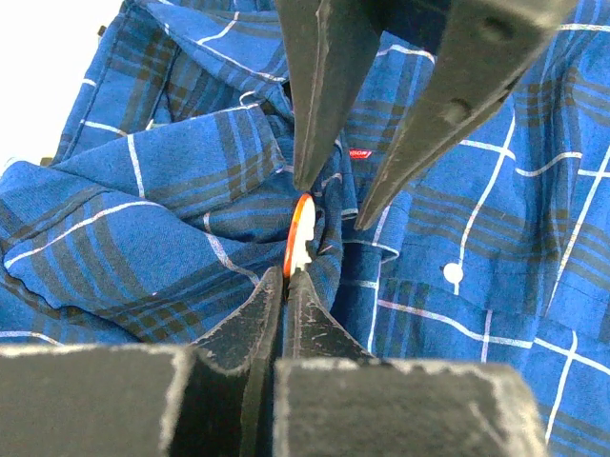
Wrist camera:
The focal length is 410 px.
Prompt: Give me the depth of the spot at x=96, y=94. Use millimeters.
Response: 249 mm.

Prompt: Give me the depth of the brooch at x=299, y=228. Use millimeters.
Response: 145 mm.

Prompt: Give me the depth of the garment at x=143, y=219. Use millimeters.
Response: 170 mm.

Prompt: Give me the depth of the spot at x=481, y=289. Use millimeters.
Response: 257 mm.

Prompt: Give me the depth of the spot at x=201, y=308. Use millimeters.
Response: 199 mm.

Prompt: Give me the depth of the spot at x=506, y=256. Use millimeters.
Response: 262 mm.

